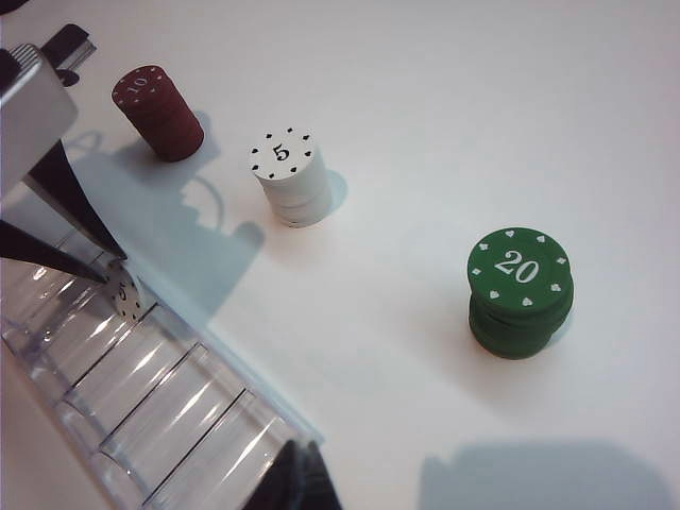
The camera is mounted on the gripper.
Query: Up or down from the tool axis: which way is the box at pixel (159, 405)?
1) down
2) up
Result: 1) down
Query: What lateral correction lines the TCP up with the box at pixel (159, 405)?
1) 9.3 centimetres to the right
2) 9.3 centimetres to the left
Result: 2) 9.3 centimetres to the left
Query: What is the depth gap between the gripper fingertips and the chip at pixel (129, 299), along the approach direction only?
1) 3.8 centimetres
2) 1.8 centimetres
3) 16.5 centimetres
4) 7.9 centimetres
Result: 3) 16.5 centimetres
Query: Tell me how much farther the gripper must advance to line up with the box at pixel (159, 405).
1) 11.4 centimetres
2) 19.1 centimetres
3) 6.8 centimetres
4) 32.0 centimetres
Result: 1) 11.4 centimetres
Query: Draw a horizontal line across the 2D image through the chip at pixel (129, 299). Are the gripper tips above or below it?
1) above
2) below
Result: 2) below
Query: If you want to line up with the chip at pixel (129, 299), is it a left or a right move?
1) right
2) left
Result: 2) left
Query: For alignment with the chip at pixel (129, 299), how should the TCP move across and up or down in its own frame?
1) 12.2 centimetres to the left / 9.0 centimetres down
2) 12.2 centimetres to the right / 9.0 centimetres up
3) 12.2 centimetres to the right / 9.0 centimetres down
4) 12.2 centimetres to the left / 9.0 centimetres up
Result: 1) 12.2 centimetres to the left / 9.0 centimetres down
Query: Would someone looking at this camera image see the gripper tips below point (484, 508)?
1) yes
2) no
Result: 2) no
